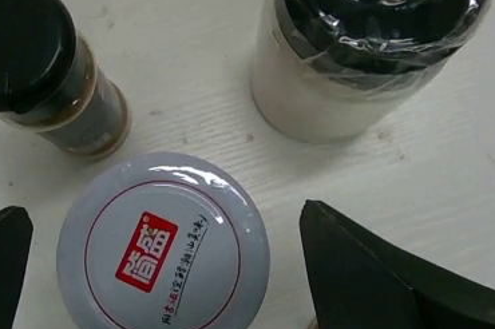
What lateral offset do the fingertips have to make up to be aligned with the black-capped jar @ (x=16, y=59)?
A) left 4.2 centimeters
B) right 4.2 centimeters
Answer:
A
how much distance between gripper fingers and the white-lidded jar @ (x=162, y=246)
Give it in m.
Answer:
0.009 meters.
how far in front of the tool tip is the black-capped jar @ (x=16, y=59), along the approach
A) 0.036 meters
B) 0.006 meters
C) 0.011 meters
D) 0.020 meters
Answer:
A
